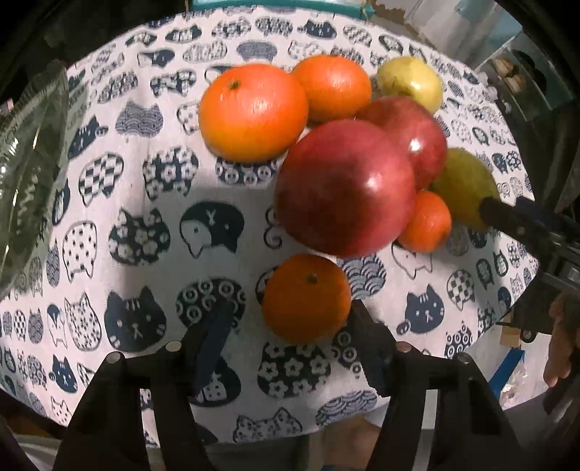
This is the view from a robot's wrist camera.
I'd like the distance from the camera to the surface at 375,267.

0.146 m

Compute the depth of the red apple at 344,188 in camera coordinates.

0.084 m

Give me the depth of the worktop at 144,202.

0.115 m

